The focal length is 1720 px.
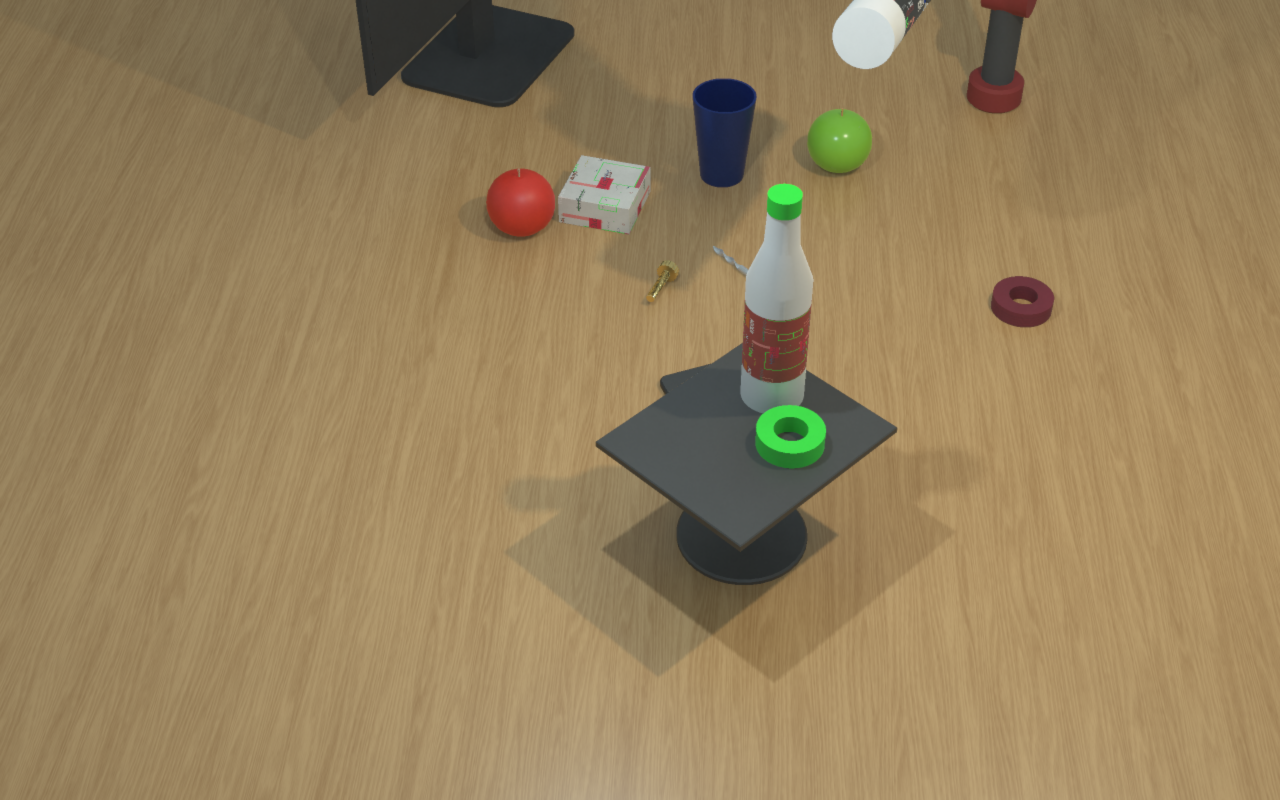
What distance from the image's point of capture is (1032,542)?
5.483ft

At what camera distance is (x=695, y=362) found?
1.866 metres

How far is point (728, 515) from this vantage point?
1.507 meters

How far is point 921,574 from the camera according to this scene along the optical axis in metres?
1.642

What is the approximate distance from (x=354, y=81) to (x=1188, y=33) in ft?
3.738

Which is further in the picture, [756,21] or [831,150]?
[756,21]

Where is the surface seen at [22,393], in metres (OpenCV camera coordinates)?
(-0.660, -0.007, 1.835)

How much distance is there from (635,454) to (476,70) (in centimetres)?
89.3

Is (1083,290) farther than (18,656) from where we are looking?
Yes

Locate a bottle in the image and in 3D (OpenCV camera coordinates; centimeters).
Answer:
(777,309), at (12.1, -8.0, 151.5)

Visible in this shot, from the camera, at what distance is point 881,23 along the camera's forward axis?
5.216 ft

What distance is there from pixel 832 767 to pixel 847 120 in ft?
2.927

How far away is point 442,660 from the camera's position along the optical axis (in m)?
1.568

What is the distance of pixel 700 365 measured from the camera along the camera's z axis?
6.112ft

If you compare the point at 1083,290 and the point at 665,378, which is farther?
the point at 1083,290

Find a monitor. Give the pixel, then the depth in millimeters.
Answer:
(462, 52), 2304 millimeters

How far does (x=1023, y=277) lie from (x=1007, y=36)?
0.383 m

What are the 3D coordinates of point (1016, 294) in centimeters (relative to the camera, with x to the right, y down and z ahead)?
(42.5, -11.9, 193.8)

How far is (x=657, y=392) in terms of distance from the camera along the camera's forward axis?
1831mm
